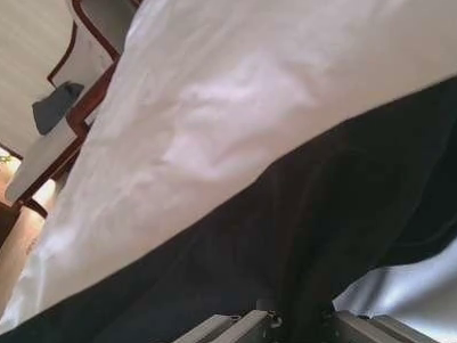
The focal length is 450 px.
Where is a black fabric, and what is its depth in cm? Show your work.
Location: (49, 109)
Endpoints: (35, 122), (75, 83)
Span in the image = √((75 − 35)² + (122 − 83)²) = 56 px
Actual span ≈ 44.9 cm
Distance = focal length × actual span / span in the image = 450 × 44.9 / 56 = 360.8 cm
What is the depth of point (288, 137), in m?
0.371
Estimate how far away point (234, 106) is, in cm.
46.3
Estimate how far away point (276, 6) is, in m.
0.518
